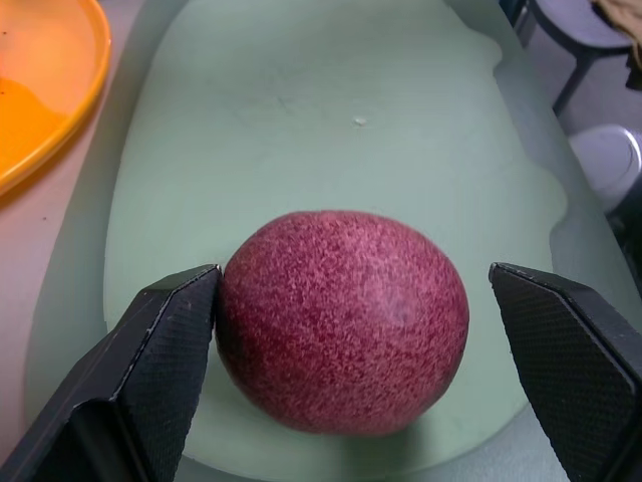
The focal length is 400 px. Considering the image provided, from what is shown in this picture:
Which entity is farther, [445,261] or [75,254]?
[75,254]

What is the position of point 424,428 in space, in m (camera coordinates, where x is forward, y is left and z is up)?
(0.117, -0.031, -0.055)

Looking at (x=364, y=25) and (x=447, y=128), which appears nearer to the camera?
(x=447, y=128)

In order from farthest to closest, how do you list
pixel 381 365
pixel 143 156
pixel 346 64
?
pixel 346 64 → pixel 143 156 → pixel 381 365

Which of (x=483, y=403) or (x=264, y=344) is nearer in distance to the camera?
(x=264, y=344)

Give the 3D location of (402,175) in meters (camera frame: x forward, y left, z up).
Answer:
(0.171, -0.035, 0.029)

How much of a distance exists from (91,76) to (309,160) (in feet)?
0.37

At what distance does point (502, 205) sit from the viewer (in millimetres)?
163

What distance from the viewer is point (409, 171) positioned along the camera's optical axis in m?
0.17

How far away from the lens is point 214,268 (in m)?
0.10

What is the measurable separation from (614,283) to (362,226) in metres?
0.12

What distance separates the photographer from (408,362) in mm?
80

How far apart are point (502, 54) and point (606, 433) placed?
0.21 metres

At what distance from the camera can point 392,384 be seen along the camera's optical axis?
7.9 centimetres

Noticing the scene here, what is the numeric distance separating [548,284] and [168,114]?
0.17m

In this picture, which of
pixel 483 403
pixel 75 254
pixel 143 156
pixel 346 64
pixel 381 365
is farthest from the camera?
pixel 346 64

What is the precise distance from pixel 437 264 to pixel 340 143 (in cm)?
10.4

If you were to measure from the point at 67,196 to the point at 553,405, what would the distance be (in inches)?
7.13

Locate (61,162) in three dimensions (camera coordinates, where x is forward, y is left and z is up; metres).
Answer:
(0.172, 0.113, 0.035)

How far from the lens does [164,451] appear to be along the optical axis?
0.229 ft

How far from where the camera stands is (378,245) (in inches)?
3.46

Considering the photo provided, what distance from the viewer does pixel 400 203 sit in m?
0.16

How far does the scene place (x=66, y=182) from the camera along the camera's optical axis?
0.549 feet
